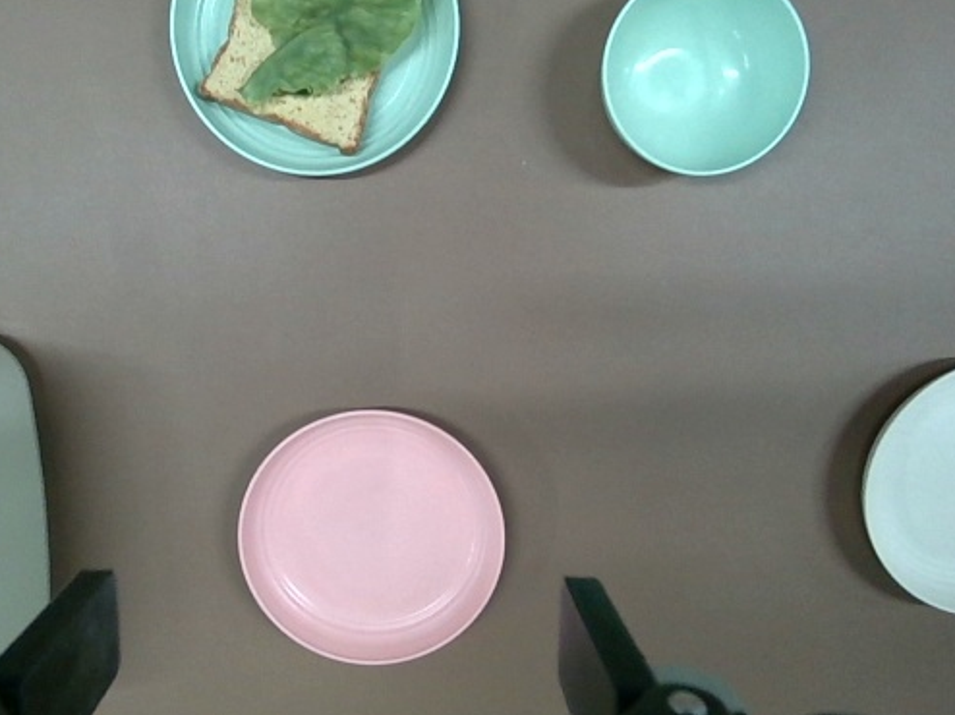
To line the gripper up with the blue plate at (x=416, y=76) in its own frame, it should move 3 centimetres right and 21 centimetres up.
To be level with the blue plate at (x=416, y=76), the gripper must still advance 38 centimetres.
